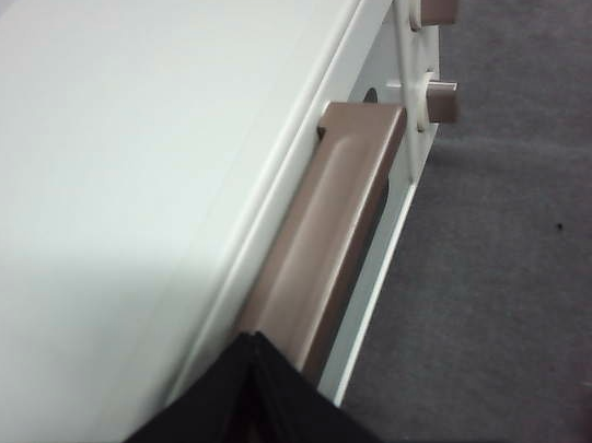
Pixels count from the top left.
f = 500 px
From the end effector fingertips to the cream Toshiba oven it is 80 millimetres.
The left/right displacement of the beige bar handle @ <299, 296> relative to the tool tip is 13 millimetres right.
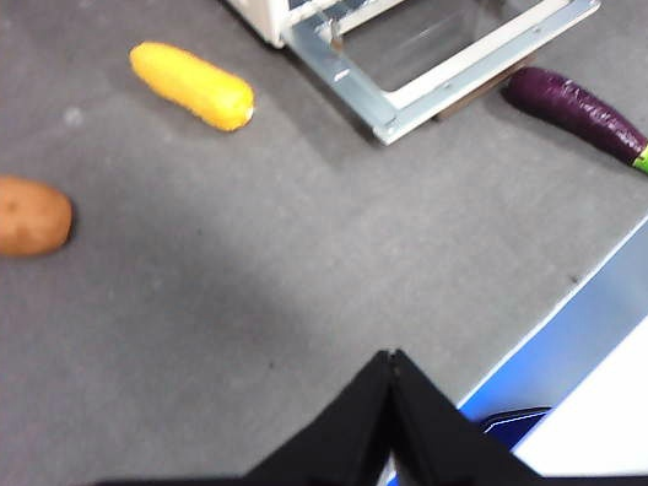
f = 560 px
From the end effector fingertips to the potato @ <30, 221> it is 401 millimetres.
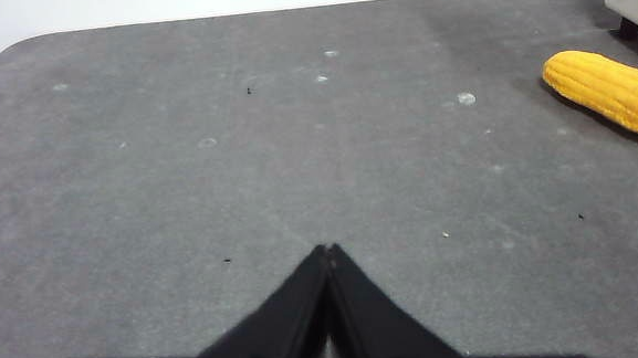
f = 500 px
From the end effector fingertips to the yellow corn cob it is 333 millimetres.
